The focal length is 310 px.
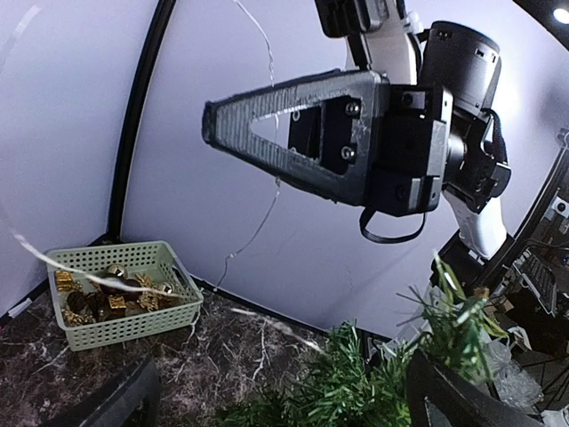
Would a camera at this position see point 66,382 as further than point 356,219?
No

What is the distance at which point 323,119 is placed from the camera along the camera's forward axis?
14.1cm

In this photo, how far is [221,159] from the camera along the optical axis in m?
0.69

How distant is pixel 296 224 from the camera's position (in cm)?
71.7

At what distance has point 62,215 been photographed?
559 mm

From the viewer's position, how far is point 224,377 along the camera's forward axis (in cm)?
53.2

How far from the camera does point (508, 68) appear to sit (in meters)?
0.49

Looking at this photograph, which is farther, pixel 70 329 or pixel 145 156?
pixel 145 156

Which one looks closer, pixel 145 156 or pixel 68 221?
pixel 68 221

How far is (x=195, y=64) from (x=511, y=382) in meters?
2.87

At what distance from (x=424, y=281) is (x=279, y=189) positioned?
44.3 centimetres

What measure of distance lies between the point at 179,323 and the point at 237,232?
269 mm

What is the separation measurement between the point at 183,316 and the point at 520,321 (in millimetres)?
3626

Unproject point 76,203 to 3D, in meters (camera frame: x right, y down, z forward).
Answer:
(-0.461, -0.026, 0.597)

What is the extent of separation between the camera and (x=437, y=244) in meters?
0.68

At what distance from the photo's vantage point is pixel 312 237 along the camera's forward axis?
28.48 inches

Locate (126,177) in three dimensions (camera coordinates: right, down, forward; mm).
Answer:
(-398, -99, 739)

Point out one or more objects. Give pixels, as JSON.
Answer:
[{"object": "string", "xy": [268, 44]}, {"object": "green branches", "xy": [356, 387]}]
